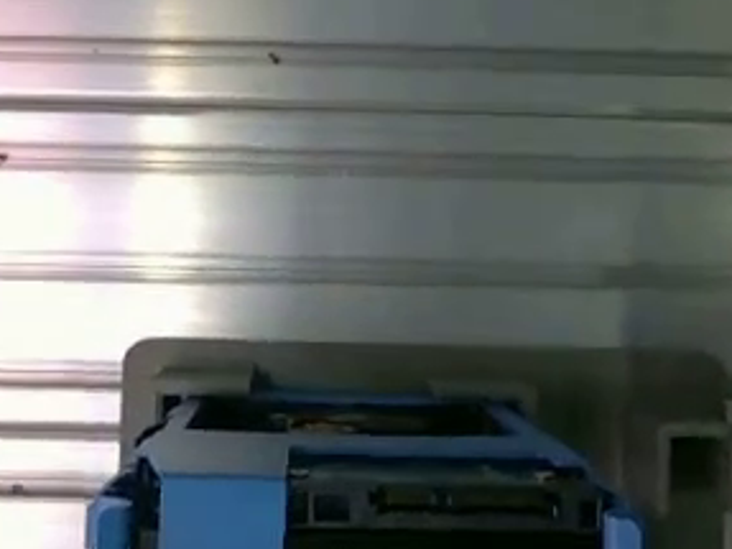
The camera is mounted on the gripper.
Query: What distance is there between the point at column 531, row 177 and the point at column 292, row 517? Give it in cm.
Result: Around 19.8 centimeters.
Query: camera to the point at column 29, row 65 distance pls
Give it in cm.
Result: About 36.4 centimeters from the camera.
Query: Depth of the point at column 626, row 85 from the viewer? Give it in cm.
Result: Close to 37.6 centimeters.
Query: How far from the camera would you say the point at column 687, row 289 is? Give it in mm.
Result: Close to 379 millimeters.
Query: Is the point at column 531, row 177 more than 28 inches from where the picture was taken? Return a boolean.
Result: False
